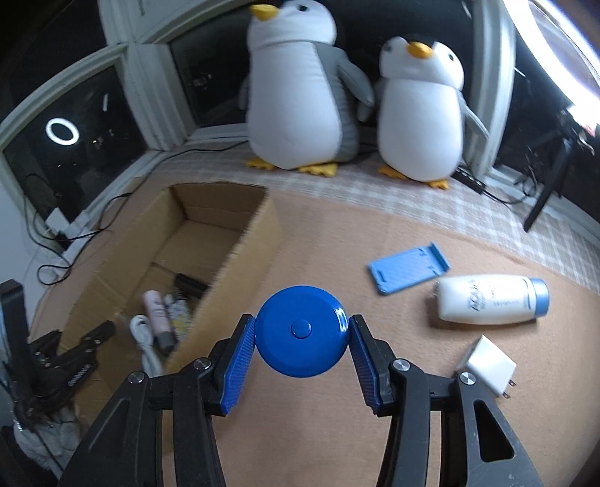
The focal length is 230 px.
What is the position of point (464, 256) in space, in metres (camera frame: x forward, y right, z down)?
(0.204, 0.175, -0.004)

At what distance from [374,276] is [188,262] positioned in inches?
7.93

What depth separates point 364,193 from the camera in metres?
0.283

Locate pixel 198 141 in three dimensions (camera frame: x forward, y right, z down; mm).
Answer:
(497, -264, -306)

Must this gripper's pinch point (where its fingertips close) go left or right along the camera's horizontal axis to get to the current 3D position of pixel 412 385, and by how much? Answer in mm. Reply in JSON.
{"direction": "right", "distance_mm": 35}

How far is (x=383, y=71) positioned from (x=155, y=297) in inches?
14.76

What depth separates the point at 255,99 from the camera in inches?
10.55

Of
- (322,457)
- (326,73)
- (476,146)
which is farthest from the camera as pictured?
(476,146)

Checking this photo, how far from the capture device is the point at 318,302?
0.360 feet

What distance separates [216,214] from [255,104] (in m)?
0.174

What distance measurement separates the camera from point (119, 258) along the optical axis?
0.209m

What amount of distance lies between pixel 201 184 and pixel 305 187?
5.47 inches

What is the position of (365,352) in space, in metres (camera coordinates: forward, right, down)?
(0.083, 0.025, 0.036)

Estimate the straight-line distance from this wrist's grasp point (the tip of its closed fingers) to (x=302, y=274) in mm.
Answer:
95

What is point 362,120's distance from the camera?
0.892 feet

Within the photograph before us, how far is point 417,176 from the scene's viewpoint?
270mm

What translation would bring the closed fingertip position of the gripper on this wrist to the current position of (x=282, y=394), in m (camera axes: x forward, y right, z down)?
(0.028, -0.015, 0.067)

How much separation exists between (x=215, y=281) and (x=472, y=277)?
208mm

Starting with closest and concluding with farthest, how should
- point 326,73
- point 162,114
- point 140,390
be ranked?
point 140,390
point 326,73
point 162,114

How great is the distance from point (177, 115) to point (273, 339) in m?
0.629

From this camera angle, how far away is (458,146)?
221mm

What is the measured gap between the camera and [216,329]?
0.527 feet

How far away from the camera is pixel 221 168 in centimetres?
38.2

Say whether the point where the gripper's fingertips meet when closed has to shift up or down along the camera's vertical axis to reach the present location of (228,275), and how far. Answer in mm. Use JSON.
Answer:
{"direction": "up", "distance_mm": 26}

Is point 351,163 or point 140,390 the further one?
point 351,163

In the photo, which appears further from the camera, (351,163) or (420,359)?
(351,163)

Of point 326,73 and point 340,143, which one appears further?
point 340,143
